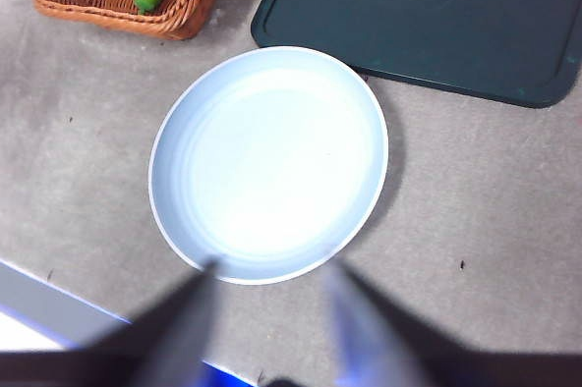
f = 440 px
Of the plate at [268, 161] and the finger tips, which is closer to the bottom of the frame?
the finger tips
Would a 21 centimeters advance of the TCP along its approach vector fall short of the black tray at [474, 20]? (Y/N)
Y
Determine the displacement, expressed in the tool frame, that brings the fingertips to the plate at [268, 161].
left by 0.6 centimeters / down by 4.8 centimeters / forward by 24.9 centimeters
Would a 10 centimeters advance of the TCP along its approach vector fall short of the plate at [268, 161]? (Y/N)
Y
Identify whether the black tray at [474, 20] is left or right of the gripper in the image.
right
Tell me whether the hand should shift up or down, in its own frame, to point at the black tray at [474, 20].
up
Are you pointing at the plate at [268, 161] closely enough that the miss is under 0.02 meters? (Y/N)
N
